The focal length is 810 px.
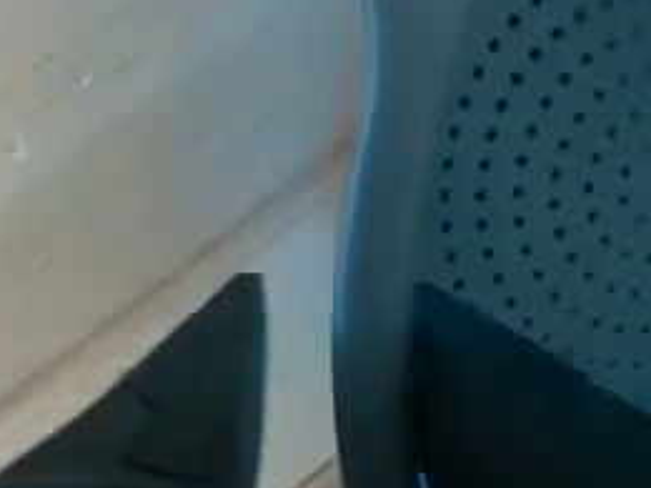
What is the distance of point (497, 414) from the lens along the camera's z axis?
7.6 centimetres

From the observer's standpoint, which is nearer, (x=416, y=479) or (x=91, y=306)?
(x=416, y=479)

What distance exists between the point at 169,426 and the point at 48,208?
3.79 inches

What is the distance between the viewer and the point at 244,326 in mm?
90

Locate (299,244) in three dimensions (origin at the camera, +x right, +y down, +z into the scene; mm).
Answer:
(-6, 0, 168)

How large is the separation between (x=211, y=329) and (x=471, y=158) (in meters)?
0.089

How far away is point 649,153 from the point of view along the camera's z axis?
175 millimetres

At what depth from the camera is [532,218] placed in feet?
0.560

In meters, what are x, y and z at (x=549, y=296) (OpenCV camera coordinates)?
(0.047, 0.011, 0.177)

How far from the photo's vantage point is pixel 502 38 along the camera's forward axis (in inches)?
6.25

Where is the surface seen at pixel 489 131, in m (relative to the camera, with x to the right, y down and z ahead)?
(0.032, -0.023, 0.163)

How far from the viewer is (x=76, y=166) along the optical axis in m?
0.151

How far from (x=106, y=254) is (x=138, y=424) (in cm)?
9.5

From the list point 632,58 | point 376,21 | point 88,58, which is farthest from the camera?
point 632,58

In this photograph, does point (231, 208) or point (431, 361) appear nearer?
point (431, 361)

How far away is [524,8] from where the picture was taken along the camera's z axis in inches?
6.23

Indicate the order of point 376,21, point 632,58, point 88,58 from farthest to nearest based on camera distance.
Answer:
point 632,58 > point 88,58 > point 376,21

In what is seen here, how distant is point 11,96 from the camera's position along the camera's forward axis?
14.4cm

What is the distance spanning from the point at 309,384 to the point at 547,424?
110 mm

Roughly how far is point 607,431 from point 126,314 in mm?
111

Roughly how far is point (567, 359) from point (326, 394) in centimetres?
5.2

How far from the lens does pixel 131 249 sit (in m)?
0.158

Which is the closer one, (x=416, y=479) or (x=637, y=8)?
(x=416, y=479)
